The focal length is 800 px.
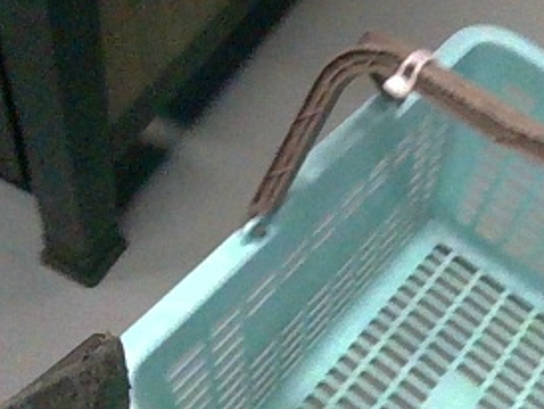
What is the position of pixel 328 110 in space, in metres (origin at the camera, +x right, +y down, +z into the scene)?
(0.028, -0.046, 0.383)

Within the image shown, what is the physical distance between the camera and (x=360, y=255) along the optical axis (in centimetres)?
56.6

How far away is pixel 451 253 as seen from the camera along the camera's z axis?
65.9 cm

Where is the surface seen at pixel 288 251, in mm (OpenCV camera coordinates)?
(11, 26, 455)

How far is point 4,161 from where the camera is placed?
1.919 ft

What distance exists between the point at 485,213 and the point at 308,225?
0.216 m

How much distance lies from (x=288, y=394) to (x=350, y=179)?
0.604 ft

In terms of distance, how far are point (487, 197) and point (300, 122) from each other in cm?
26.8

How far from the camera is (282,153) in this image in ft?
1.297

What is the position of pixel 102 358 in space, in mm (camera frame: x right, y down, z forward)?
(-18, 17, 90)

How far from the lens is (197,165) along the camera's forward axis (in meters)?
0.701

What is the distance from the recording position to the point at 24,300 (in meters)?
0.609

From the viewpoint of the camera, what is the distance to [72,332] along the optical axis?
596mm

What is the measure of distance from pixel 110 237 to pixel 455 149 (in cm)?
26.7

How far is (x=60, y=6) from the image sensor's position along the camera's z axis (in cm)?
42.9

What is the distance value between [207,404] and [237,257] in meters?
0.108

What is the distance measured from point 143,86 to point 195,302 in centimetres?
22.2

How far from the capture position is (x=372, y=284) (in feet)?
2.044
